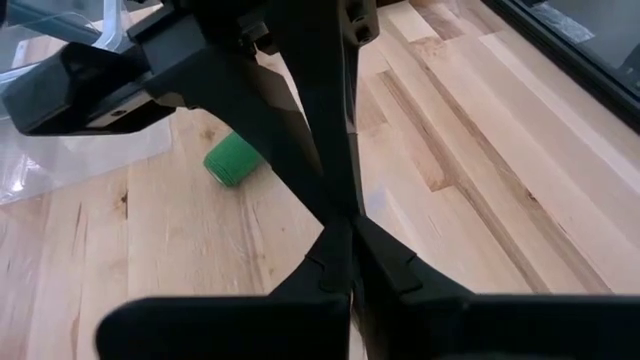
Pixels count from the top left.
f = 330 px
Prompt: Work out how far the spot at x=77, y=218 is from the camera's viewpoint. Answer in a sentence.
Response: The camera is separated from the spot at x=77, y=218 by 35.1 cm.

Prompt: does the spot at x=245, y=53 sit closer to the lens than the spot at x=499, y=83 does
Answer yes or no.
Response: yes

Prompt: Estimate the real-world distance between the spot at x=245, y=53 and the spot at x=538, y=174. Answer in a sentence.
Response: The straight-line distance between the spot at x=245, y=53 and the spot at x=538, y=174 is 32.9 cm.

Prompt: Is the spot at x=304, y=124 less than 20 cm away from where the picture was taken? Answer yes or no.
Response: yes

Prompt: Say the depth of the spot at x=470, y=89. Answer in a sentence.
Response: Seen from the camera, the spot at x=470, y=89 lies at a depth of 39.9 cm.

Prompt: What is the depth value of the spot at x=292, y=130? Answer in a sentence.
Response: The spot at x=292, y=130 appears at a camera distance of 11.0 cm.

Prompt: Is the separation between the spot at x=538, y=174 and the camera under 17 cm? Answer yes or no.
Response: no

